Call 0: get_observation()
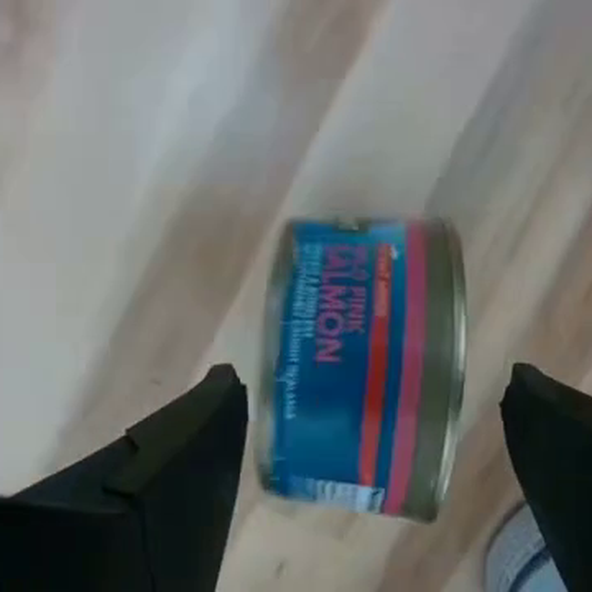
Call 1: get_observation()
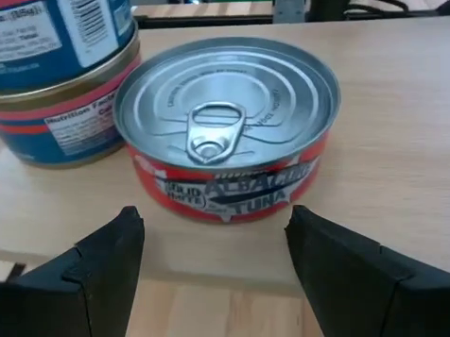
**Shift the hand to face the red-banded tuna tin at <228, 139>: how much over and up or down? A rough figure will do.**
Slide 0 cm right and 3 cm up.

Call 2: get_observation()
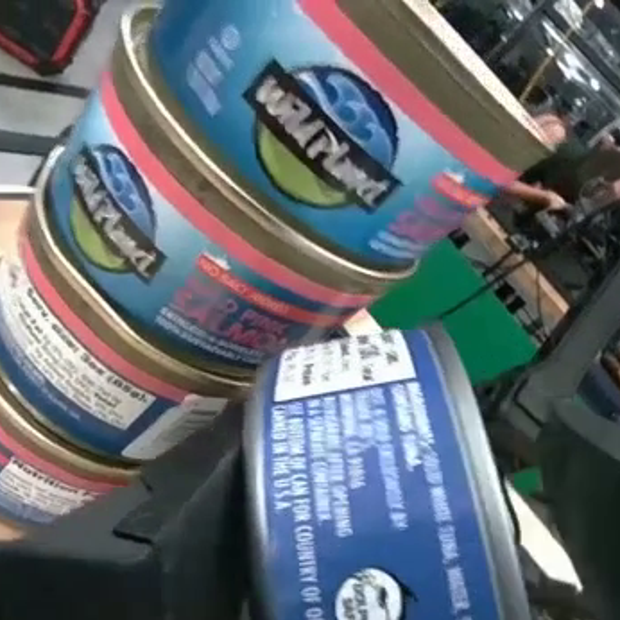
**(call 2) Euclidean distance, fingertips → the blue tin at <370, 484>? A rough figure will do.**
That's about 3 cm.

